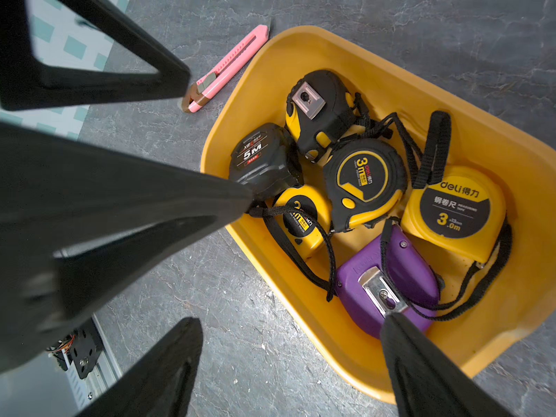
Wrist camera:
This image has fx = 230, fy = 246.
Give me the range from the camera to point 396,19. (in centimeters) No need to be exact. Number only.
21

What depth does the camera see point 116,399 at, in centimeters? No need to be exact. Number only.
6

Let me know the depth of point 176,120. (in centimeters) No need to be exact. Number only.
36

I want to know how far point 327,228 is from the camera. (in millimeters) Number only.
208

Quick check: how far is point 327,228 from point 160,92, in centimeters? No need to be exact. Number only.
15

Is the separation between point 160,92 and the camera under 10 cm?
No

